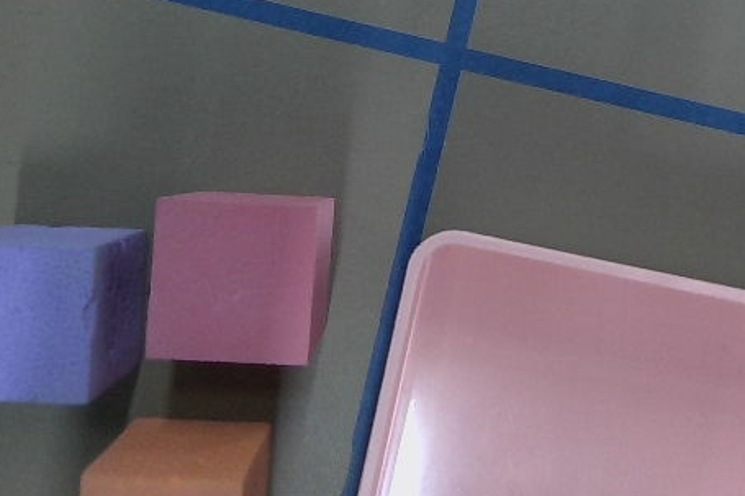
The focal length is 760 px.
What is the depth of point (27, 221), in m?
0.337
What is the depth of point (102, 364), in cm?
29.0
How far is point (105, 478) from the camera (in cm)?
28.0
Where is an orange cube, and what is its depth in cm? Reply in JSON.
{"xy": [179, 482], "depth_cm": 28.2}
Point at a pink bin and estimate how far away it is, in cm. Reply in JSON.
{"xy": [572, 396], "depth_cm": 35.1}
